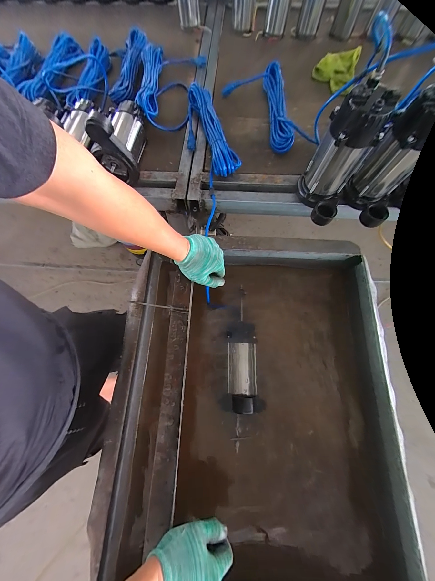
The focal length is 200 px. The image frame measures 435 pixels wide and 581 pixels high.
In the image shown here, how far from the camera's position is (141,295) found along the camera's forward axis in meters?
0.498

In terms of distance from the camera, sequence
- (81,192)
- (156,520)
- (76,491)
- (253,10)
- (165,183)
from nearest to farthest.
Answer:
1. (81,192)
2. (156,520)
3. (165,183)
4. (253,10)
5. (76,491)

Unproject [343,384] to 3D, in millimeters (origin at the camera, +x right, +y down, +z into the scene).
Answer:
(331, 247, 534)

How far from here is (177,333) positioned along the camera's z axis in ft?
1.529

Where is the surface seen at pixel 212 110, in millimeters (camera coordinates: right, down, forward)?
(-17, -576, 647)

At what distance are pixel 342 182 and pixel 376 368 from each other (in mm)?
450

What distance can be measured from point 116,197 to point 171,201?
0.399 m

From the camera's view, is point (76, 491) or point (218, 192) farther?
point (76, 491)

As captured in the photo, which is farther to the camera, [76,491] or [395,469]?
[76,491]

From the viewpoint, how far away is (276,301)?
60.0cm

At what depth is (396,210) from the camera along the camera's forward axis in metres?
0.573

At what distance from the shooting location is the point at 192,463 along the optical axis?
472 millimetres

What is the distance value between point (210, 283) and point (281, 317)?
26.6 centimetres

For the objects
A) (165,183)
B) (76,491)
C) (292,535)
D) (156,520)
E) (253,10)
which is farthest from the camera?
(76,491)

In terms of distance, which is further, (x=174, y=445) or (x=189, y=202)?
(x=189, y=202)

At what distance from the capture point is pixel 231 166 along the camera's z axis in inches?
23.06

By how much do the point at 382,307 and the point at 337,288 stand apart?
108.7cm

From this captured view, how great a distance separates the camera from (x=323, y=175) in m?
0.511

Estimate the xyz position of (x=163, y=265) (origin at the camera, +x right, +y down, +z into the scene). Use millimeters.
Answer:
(-169, -78, 629)

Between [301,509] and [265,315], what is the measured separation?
0.423m

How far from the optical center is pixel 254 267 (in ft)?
2.043

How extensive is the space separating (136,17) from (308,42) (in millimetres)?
795

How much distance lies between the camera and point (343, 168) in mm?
468
